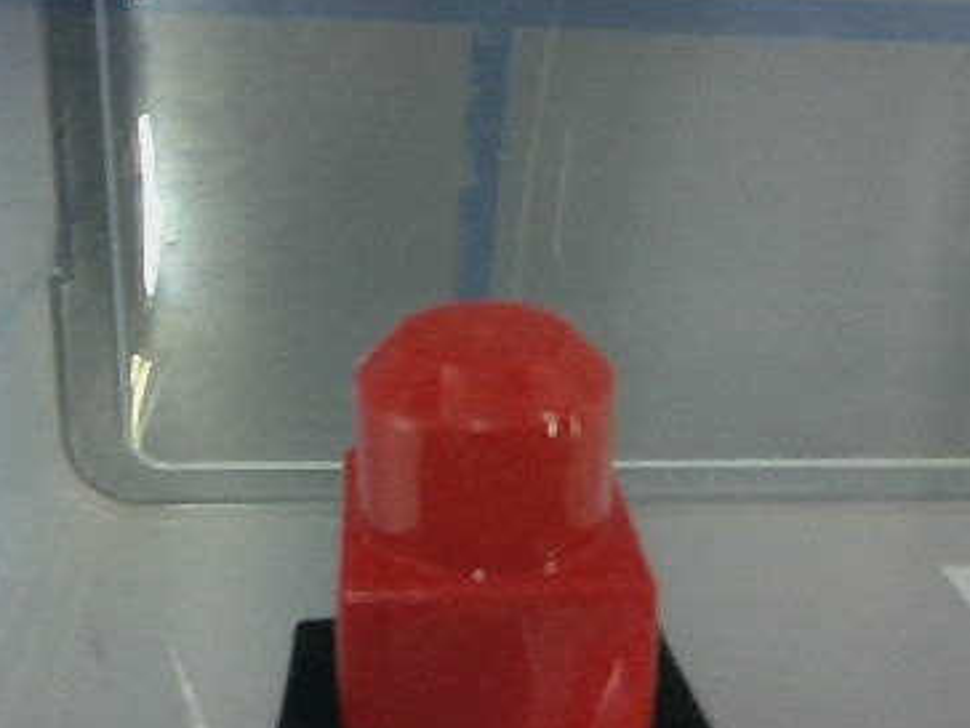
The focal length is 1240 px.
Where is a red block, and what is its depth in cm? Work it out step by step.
Location: (499, 590)
Edge pixels: (342, 594), (656, 594)
Size in pixels = 656 − 342 = 314 px
Real size ≈ 3.0 cm
Distance from the camera = focal length × real size / size in pixels = 1240 × 3.0 / 314 = 11.8 cm
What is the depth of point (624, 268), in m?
0.323
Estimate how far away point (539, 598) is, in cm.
11.6
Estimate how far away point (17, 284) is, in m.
0.302
